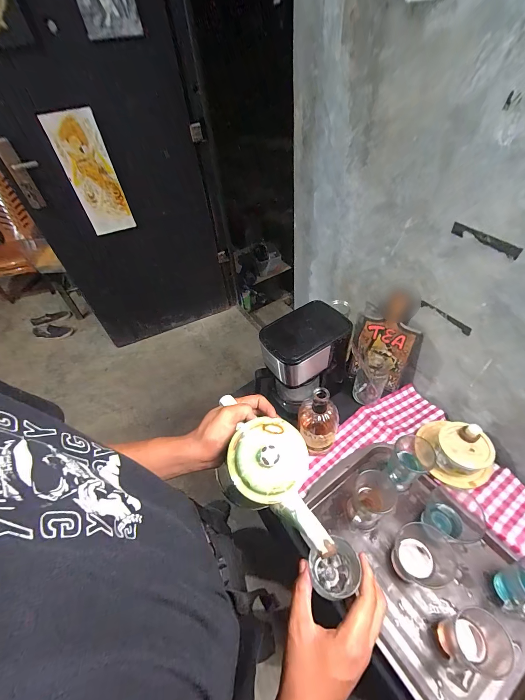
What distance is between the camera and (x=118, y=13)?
0.834 m

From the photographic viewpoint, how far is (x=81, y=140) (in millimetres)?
1132

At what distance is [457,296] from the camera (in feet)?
2.033

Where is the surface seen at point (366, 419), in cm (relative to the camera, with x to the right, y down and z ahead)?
(27.7, 18.5, 78.4)

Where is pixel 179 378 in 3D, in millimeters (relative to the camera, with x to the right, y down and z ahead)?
(-499, 169, 1768)

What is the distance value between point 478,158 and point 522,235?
5.67 inches

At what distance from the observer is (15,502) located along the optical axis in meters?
0.189

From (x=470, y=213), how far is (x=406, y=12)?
1.112 feet

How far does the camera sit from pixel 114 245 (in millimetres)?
1553

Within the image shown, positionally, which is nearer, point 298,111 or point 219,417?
point 219,417

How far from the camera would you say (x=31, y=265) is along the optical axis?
6.620ft

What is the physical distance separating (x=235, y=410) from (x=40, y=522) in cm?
22.1

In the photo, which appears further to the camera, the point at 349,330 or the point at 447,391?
the point at 447,391

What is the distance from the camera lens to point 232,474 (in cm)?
33.9

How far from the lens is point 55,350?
199.8 centimetres

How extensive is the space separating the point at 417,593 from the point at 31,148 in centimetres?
169.1

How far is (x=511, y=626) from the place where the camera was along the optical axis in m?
0.513

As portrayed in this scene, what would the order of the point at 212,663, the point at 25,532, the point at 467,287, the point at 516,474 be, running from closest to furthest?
1. the point at 25,532
2. the point at 212,663
3. the point at 467,287
4. the point at 516,474

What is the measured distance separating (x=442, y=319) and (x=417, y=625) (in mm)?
591

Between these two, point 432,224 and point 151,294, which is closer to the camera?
point 432,224

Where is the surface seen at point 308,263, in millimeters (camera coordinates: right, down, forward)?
(159, -298, 1024)

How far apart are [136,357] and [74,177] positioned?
3.469 ft

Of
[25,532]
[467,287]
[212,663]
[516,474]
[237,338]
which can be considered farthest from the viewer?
[237,338]
